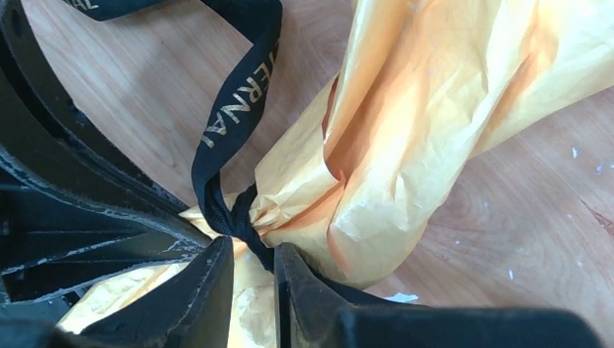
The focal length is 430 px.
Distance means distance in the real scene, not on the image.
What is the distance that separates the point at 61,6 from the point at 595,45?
0.230 m

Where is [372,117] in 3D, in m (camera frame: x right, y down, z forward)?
(0.021, -0.018, 0.138)

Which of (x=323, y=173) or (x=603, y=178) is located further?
(x=603, y=178)

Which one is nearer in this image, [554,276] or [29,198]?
[29,198]

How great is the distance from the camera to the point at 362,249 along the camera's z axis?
0.455 feet

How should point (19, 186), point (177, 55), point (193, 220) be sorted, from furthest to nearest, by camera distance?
point (177, 55), point (193, 220), point (19, 186)

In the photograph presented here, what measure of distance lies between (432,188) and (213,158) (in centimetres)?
7.7

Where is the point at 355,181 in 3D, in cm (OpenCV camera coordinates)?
(1.5, 0.3, 13.6)

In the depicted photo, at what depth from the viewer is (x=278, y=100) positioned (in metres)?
0.197

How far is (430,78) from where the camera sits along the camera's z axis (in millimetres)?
126

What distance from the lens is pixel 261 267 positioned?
16.4 centimetres

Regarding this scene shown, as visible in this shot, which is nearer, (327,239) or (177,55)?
(327,239)

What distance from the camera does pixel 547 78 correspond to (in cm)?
11.4

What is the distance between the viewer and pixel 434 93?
12.5 centimetres

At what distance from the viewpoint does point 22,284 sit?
0.462 feet

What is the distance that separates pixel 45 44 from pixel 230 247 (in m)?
0.165

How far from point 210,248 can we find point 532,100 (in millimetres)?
99

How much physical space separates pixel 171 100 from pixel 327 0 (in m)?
0.086

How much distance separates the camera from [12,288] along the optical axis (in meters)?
0.136

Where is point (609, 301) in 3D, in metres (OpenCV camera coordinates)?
(0.121, 0.052, 0.178)

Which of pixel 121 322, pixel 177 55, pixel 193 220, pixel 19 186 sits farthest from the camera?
pixel 177 55

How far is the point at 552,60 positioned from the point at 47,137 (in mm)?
137

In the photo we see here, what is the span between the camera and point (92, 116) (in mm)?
215
